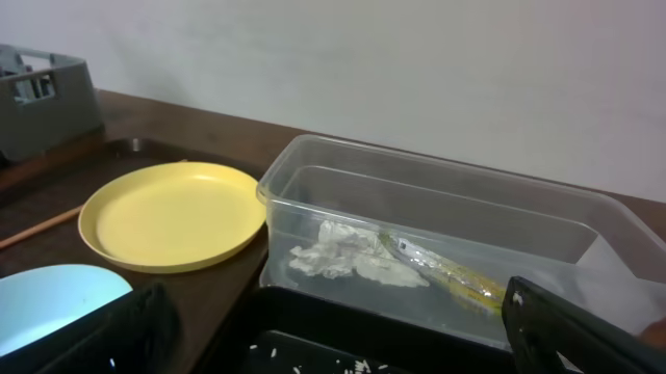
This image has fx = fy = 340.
Sideways and up-down adjustment to point the claw at the black tray at (319, 332), in cm?

The alignment correction needed for the black tray at (319, 332) in the gripper frame is 0.8 cm to the left and 13.8 cm down.

How far is the yellow plate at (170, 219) from the end of the gripper fingers, in cm?

The gap between the jaw tips and the yellow plate is about 31.7 cm.

What's the depth to the light-blue bowl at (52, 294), in cm?

In this image, the depth of the light-blue bowl is roughly 23.5 cm.

In the photo, does the light-blue bowl appear to the left of the hand? (Y/N)

Y

In the approach direction, what's the distance between the fingertips and the black tray at (319, 332), in cm?

Along the gripper's pointing direction, the black tray at (319, 332) lies ahead of the fingertips by 11.5 cm.

